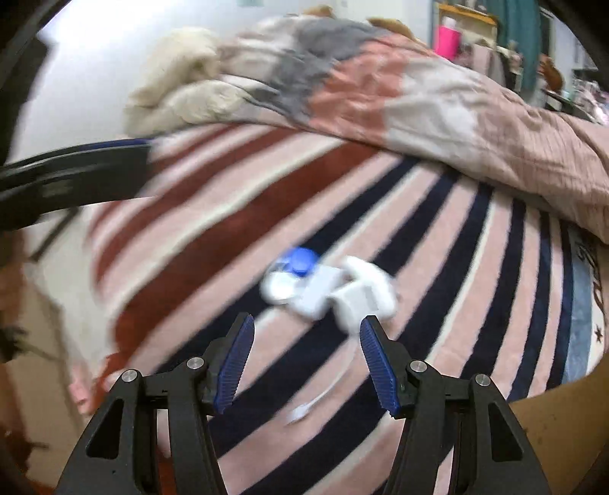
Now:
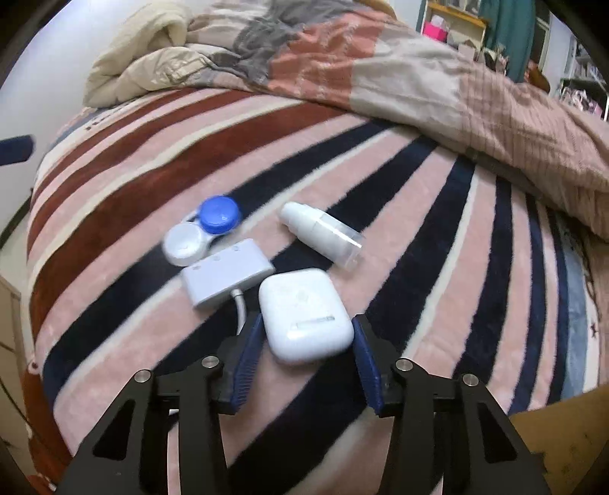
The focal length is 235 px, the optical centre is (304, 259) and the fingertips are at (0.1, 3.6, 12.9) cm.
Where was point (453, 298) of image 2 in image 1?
[466, 314]
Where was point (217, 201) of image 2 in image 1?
[300, 252]
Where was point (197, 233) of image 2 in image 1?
[292, 278]
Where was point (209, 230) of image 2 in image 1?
[299, 275]
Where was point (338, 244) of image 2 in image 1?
[383, 285]
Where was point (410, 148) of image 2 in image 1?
[438, 186]
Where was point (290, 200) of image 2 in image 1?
[349, 248]
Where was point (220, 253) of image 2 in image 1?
[302, 292]
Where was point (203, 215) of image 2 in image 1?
[292, 264]
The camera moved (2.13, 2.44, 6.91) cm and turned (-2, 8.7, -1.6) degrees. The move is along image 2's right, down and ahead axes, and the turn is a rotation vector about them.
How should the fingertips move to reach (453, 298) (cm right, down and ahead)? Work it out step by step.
In image 1: (466, 314)
Lens distortion: too large to triangulate
Depth by eye ≈ 14.0 cm
Right of the camera ≈ 10.5 cm
Down from the camera ≈ 2.7 cm
Offset = (right, down, depth) − fingertips = (10.5, 2.7, 14.0) − (0.1, 3.6, 12.9) = (10.4, -0.9, 1.1) cm
Between the fingers? no
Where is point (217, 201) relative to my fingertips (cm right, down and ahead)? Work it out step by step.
In image 1: (300, 252)
Lens distortion: too large to triangulate
Depth by eye ≈ 15.6 cm
Right of the camera ≈ -6.2 cm
Down from the camera ≈ -4.2 cm
Offset = (right, down, depth) − fingertips = (-6.2, -4.2, 15.6) − (0.1, 3.6, 12.9) = (-6.3, -7.8, 2.7) cm
Between the fingers? no
